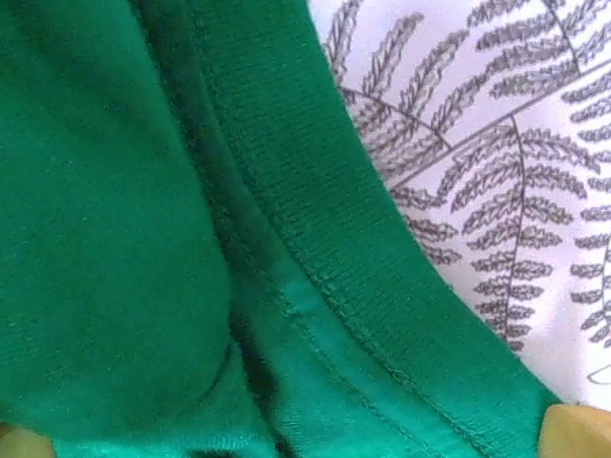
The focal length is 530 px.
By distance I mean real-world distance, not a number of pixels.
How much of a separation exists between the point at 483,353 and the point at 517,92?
0.04m

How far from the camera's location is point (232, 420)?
0.293ft

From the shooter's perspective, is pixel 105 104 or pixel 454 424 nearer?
pixel 105 104

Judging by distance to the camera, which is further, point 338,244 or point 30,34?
point 338,244

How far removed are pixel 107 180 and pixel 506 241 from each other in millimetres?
67

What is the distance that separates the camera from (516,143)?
0.298 feet

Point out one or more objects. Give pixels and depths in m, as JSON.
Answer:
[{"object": "ribbed collar", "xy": [297, 206], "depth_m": 0.085}]

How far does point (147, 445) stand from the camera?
0.09 metres

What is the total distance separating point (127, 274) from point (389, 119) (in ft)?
0.16

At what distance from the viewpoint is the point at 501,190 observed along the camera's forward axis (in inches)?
3.64

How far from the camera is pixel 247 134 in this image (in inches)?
3.25

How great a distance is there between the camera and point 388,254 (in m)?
0.09

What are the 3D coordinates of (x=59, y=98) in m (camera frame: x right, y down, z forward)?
(-0.032, -0.017, 0.068)

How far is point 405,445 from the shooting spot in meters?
0.10

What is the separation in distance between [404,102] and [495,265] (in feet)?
0.11

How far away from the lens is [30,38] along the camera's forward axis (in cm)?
6.6

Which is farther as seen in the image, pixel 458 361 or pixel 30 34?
pixel 458 361

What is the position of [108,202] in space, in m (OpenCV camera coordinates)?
(-0.026, -0.004, 0.071)
